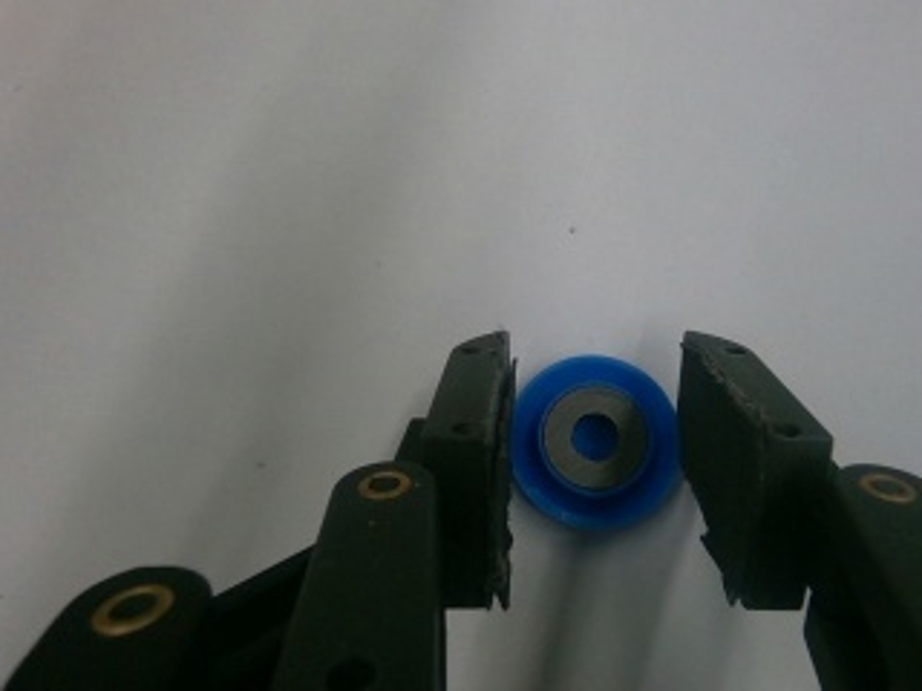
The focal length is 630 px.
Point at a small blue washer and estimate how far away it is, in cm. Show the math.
Pixel: (594, 508)
Edge pixels: (596, 355), (596, 528)
Span in the image = 528 - 355 = 173 px
True span: about 3.0 cm
Distance from the camera = focal length * true span / span in the image = 630 * 3.0 / 173 = 10.9 cm
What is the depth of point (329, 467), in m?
0.11
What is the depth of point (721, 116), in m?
0.14
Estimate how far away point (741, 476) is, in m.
0.07
